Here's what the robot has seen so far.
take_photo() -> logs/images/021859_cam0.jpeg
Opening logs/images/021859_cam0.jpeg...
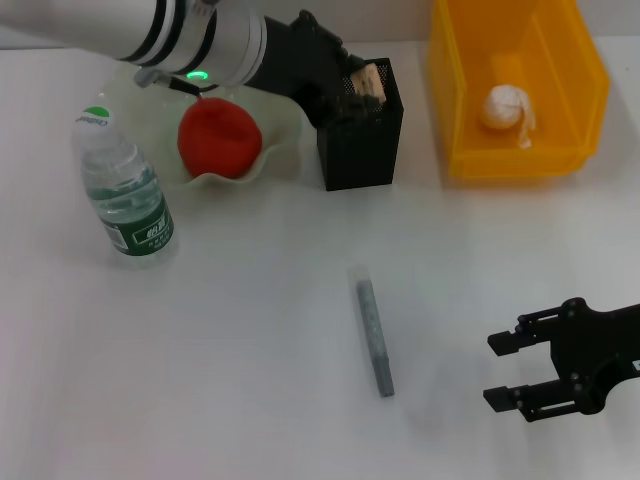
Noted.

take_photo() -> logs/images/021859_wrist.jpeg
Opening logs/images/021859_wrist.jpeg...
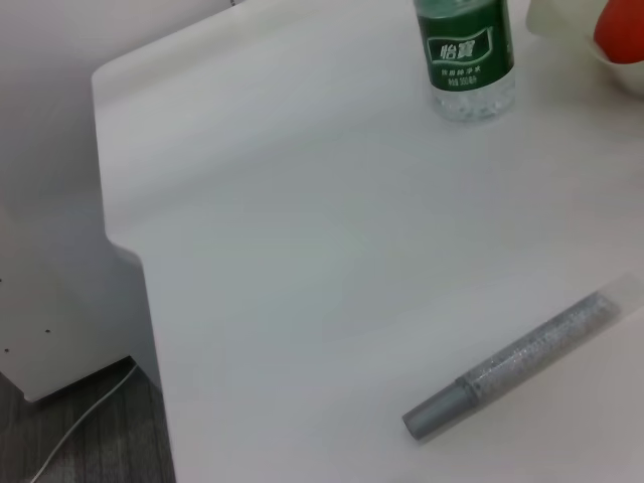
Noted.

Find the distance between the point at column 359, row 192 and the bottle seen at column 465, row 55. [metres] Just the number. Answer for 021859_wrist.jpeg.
0.115
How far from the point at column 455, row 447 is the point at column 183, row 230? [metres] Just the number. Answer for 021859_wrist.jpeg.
0.264
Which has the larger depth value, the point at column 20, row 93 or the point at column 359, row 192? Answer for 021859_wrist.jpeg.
point at column 20, row 93
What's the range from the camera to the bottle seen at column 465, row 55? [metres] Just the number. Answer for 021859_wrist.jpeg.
0.412
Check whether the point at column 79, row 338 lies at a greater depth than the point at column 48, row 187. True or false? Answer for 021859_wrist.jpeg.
true
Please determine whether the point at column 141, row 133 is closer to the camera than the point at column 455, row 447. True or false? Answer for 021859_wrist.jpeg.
false
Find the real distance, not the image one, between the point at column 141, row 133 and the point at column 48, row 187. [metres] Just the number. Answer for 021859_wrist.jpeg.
0.330
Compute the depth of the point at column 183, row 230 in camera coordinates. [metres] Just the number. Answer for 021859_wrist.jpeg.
0.449
